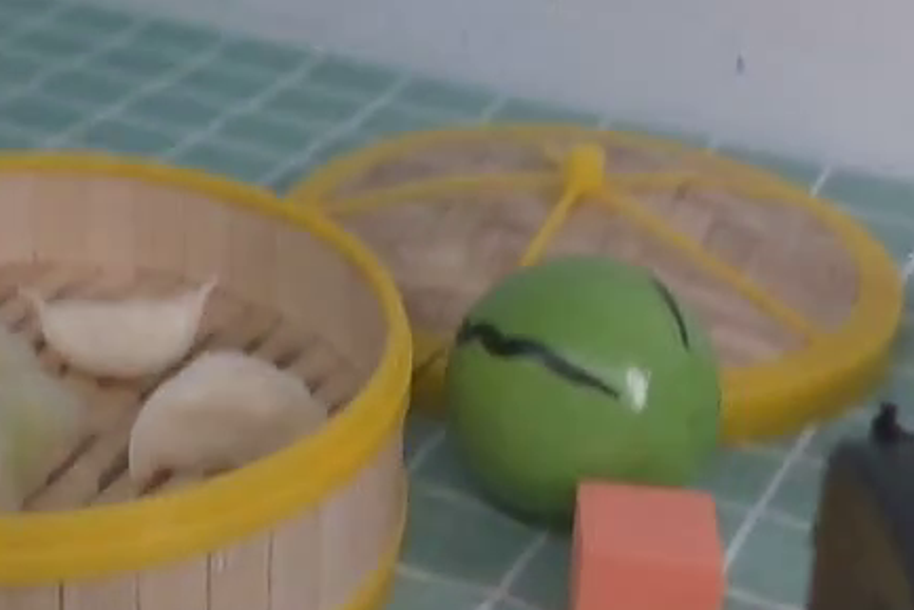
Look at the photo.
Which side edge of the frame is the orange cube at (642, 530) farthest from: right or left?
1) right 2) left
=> 2
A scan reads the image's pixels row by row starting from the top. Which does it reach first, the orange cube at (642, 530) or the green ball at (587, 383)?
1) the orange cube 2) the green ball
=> 2
